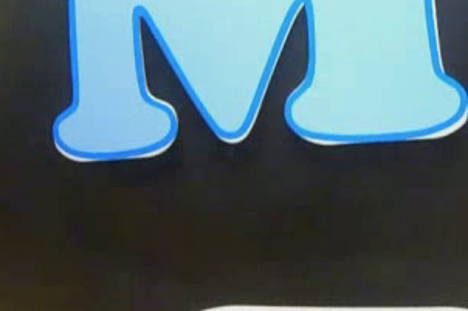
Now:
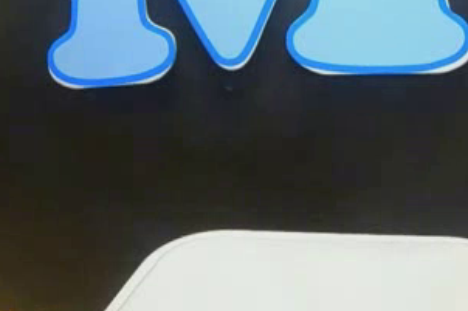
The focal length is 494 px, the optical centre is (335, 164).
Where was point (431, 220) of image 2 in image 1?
[435, 273]
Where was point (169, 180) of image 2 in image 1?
[179, 243]
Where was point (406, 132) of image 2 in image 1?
[407, 192]
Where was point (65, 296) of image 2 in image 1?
out of view
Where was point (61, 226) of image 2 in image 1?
[76, 286]
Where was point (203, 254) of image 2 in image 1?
out of view
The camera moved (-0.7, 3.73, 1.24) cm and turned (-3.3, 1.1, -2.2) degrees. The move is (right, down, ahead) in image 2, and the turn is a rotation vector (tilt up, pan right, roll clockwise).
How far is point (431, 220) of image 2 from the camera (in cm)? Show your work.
In image 1: (435, 273)
Lens distortion: too large to triangulate
Depth by eye ≈ 45.8 cm
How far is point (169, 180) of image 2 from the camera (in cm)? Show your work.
In image 1: (179, 243)
Lens distortion: too large to triangulate
Depth by eye ≈ 42.9 cm
